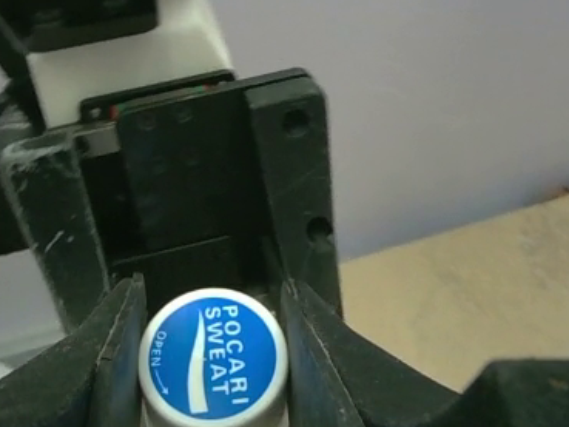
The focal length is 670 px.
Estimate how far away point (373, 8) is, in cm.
67.2
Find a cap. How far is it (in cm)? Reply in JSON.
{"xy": [212, 358], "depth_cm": 10.9}
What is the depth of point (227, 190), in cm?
21.5
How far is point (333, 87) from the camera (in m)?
0.710
